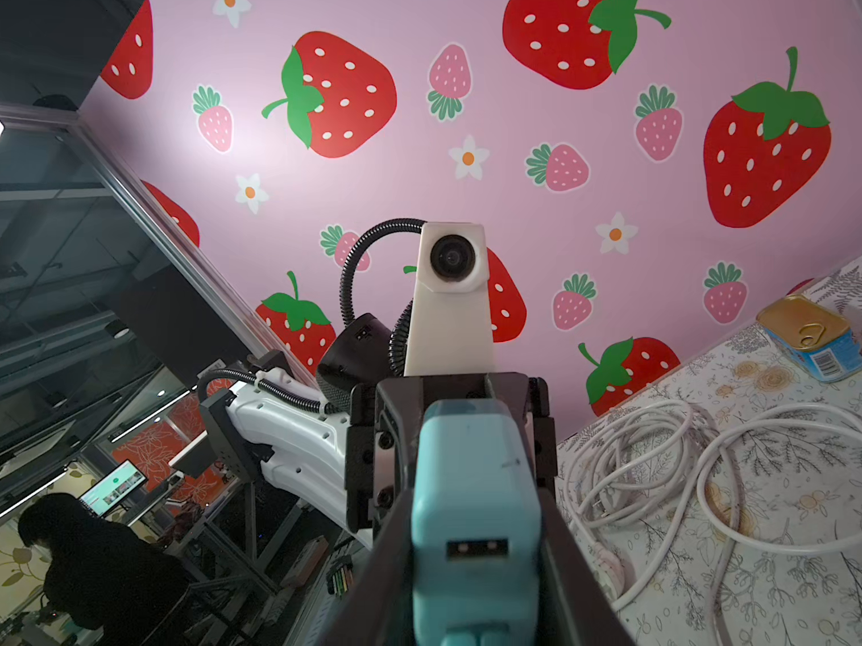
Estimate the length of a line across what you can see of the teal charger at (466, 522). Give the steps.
True size: about 2.5 cm
Endpoints: (411, 522), (541, 522)
Size in the image = 541 - 411 = 130 px
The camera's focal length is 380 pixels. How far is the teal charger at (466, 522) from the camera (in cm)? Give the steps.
Depth = focal length * true size / size in the image = 380 * 2.5 / 130 = 7.3 cm
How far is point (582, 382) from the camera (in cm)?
68.6
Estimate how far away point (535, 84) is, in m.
0.565
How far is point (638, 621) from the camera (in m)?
0.354
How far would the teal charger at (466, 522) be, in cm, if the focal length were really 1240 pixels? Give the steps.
Depth = focal length * true size / size in the image = 1240 * 2.5 / 130 = 23.8 cm
